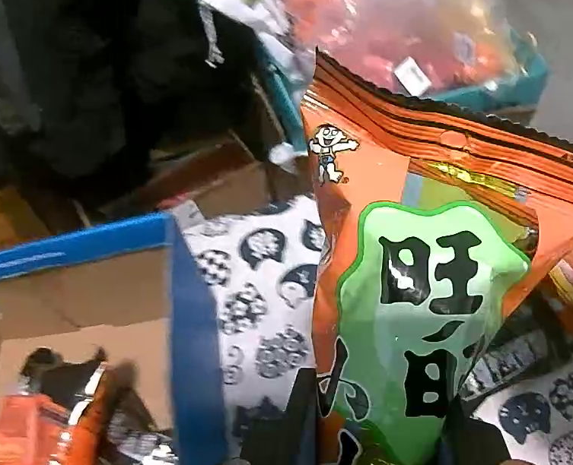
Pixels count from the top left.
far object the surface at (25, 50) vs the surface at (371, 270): surface at (25, 50)
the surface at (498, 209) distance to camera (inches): 4.0
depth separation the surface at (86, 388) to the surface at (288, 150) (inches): 10.7
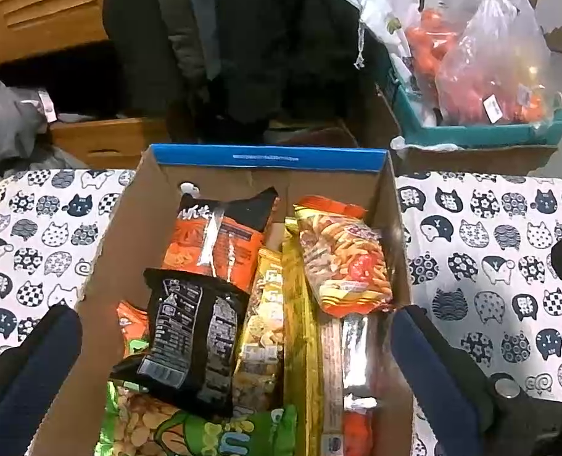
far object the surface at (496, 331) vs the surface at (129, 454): surface at (496, 331)
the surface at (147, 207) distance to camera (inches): 13.6
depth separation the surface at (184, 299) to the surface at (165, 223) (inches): 4.6
